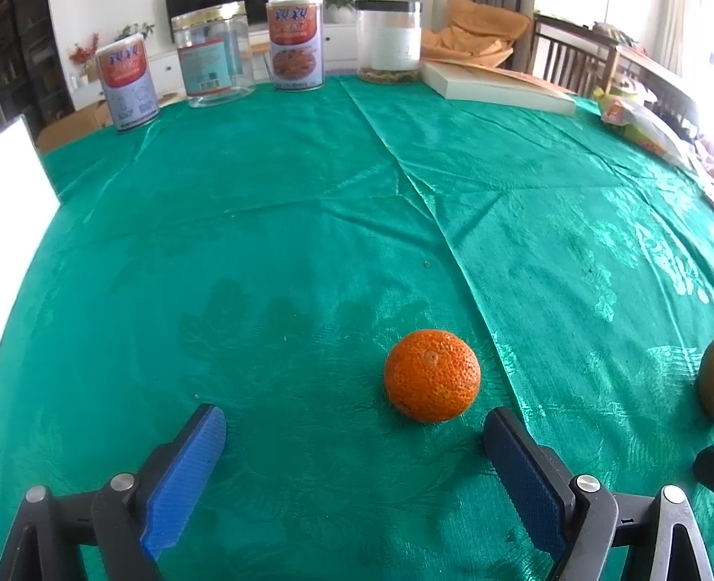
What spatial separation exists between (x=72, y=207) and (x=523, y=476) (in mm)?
340

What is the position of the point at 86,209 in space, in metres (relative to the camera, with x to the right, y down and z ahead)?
(-0.214, -0.069, 0.208)

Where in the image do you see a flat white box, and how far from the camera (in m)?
[496, 90], 0.342 m

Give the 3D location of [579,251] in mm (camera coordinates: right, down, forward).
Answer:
(133, -26, 175)

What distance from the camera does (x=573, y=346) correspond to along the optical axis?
0.13 meters

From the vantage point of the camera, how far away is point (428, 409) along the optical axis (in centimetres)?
9.9

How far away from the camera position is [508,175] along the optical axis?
22.7cm

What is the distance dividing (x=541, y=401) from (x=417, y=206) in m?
0.13

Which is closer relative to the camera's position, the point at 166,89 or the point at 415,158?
the point at 415,158

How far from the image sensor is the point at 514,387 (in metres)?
0.12

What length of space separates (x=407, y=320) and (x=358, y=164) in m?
0.13

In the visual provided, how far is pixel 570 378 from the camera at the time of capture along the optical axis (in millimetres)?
122

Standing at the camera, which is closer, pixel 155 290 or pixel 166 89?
pixel 155 290

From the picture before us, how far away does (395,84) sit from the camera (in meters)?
0.38

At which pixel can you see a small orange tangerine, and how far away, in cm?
(432, 375), 10.0 cm

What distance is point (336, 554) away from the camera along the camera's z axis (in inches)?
3.24

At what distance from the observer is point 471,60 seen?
1.38m

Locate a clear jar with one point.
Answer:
(212, 55)

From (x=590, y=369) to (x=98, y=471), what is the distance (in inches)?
8.25

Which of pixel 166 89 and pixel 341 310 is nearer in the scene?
pixel 341 310

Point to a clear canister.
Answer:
(388, 41)
